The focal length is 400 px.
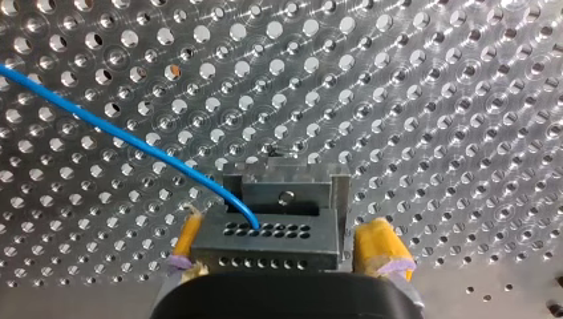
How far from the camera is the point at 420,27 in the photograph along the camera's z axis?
221mm

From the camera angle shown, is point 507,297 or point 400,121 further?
point 507,297

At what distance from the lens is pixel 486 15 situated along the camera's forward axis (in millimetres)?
218

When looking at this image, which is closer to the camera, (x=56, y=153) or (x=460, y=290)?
(x=56, y=153)

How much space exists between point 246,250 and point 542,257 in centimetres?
27.5

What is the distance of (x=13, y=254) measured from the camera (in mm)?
290

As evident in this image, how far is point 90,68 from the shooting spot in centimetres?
22.9

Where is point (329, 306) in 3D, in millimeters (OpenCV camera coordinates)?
(9, 27, 79)

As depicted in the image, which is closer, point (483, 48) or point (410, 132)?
point (483, 48)

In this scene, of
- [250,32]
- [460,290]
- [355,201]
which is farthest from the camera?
[460,290]

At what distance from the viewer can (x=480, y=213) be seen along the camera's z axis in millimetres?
278

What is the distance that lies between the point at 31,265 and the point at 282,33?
0.246 m

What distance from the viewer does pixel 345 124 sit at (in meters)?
0.246

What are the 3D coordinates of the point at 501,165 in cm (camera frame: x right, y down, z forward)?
(14.1, -0.3, 26.0)

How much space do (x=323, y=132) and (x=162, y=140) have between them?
0.100 m

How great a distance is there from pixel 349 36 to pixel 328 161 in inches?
3.05

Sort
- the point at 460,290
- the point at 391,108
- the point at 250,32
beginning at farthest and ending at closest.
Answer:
the point at 460,290, the point at 391,108, the point at 250,32

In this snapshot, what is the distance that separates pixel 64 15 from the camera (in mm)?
216

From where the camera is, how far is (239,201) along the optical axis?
0.117 metres

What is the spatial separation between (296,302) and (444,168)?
21.1 cm

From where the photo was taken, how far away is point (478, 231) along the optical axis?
284mm

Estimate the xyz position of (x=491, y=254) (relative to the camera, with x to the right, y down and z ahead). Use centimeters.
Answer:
(15.3, 6.1, 29.4)

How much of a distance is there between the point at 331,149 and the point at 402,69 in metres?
0.063
